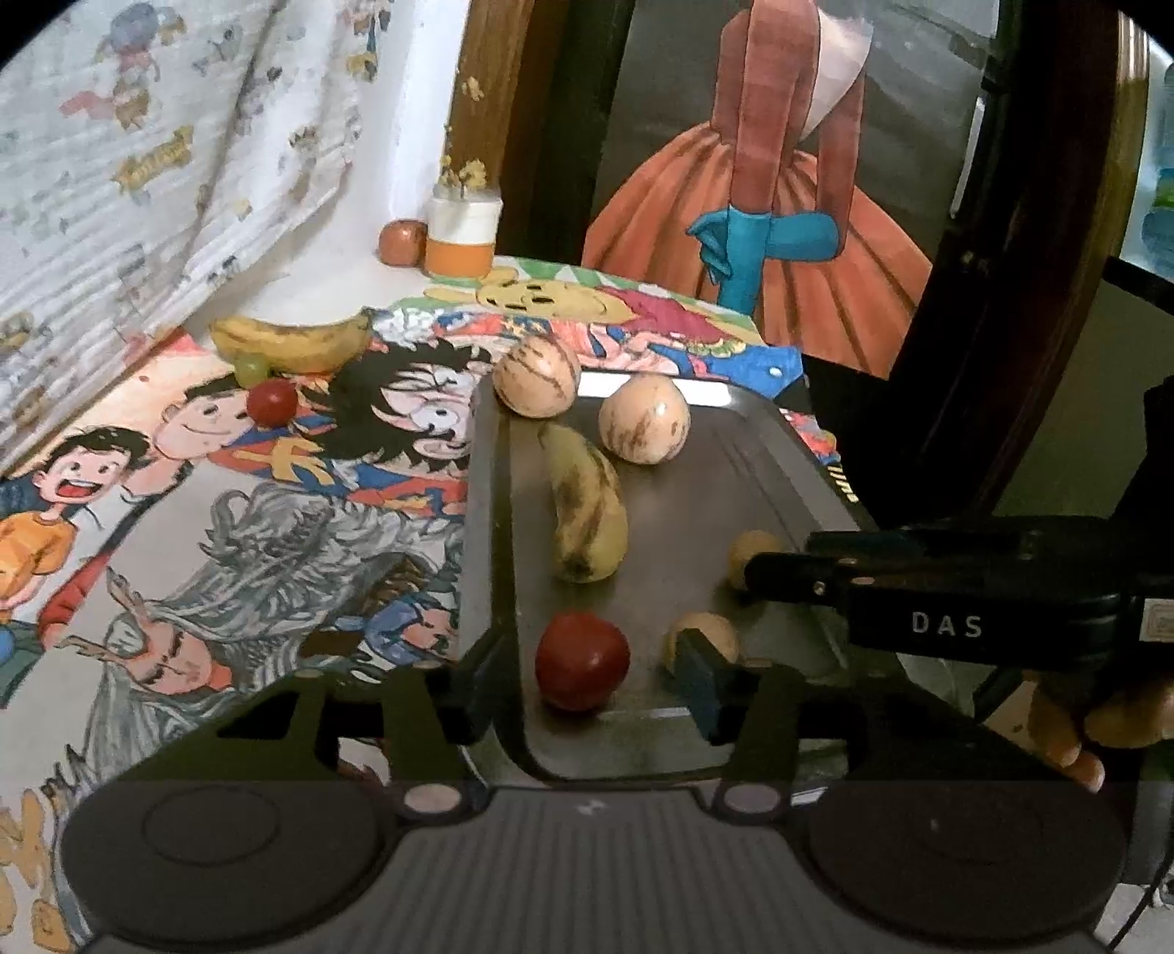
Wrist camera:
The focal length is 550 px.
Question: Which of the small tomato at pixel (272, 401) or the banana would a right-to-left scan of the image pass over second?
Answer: the small tomato

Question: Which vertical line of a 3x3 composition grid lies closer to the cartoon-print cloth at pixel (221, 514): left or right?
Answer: left

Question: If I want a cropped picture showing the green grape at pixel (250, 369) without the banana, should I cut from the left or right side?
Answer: right

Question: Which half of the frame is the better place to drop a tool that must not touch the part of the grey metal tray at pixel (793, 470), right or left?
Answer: left

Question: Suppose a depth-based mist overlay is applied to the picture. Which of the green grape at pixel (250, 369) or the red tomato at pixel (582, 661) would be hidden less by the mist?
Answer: the red tomato

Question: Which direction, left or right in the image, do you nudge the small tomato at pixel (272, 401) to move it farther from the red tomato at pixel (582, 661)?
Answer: left

